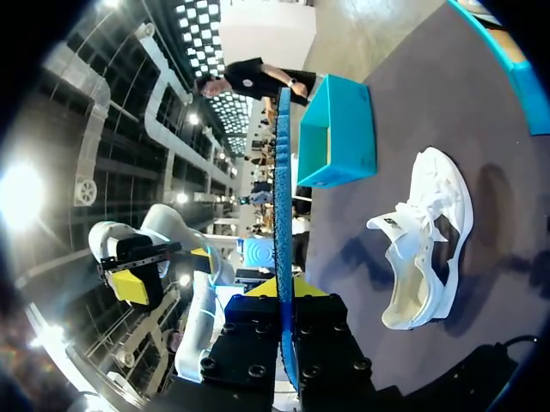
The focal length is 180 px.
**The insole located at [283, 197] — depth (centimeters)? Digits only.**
6.4

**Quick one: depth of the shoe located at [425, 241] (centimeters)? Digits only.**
17.5

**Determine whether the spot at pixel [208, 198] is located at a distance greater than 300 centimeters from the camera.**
yes

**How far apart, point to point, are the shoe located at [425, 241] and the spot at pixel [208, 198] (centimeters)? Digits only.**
789.1

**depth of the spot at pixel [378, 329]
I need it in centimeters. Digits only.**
34.0

